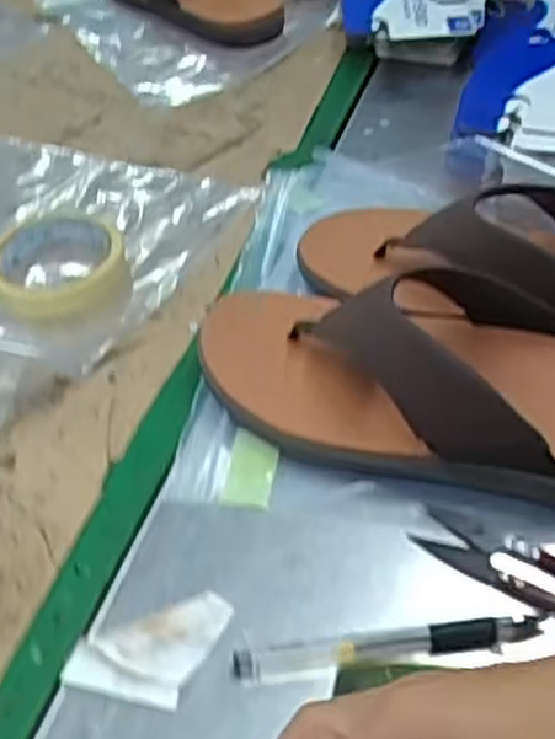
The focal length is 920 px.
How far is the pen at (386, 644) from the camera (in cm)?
39.2
